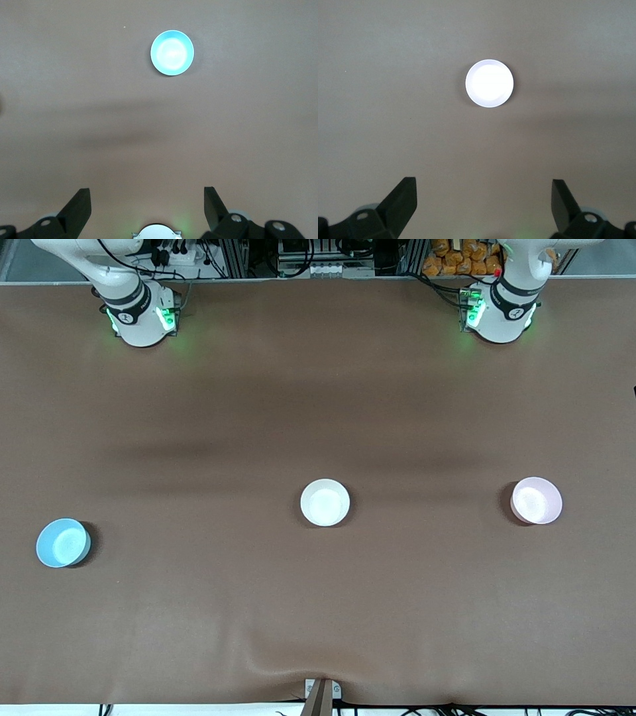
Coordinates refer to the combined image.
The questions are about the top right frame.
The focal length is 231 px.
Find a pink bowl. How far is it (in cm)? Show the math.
Position in the image: (489, 83)
Endpoints: (465, 83), (514, 83)
Span in pixels = 514 - 465 = 49 px
True span ≈ 12.2 cm
Depth = focal length · true span / span in pixels = 231 · 12.2 / 49 = 57.5 cm
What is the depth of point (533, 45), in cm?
59.6
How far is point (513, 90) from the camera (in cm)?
61.6
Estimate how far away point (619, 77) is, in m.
0.61
